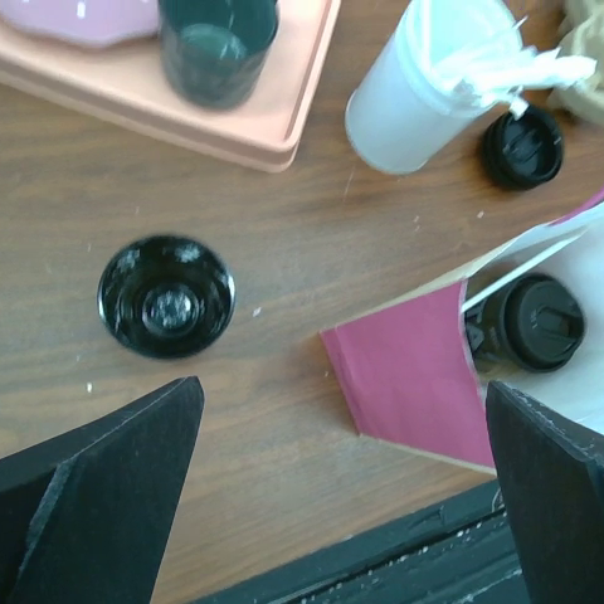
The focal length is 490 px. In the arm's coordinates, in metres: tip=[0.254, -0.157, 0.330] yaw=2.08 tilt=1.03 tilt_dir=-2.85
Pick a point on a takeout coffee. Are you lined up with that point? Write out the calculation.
Takeout coffee: pixel (540, 324)
Spot straight below the gripper: (235, 384)
Error right in the picture ≈ 0.238 m
Error up in the picture ≈ 0.051 m
Picture right, in the arm's axes = (cos(yaw), sin(yaw)) = (cos(2.08), sin(2.08)) = (-0.487, 0.873)
Picture up, in the arm's axes = (-sin(yaw), cos(yaw)) = (-0.873, -0.487)
Move = error right × picture right + error up × picture up = 0.238 × (-0.487, 0.873) + 0.051 × (-0.873, -0.487) = (-0.160, 0.183) m
New position = tip + move = (0.254, -0.157) + (-0.160, 0.183) = (0.094, 0.026) m
Length of the move = √((-0.160)² + 0.183²) = 0.243 m
Lined up (within 0.02 m)? 0.243 ≥ 0.02, so no
